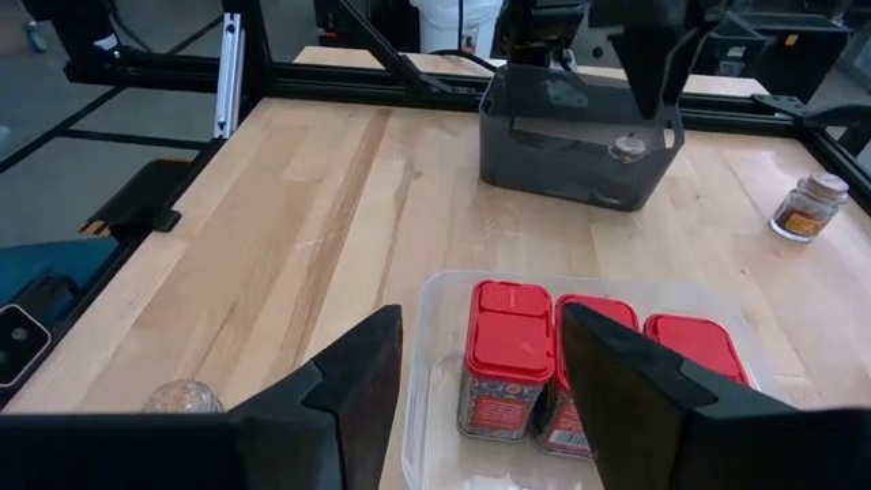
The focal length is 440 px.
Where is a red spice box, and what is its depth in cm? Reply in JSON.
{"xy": [509, 340], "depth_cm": 24.0}
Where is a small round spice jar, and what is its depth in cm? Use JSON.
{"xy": [809, 208], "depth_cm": 41.2}
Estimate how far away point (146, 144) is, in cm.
202.9
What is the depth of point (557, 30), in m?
0.510
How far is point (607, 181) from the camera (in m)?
0.444
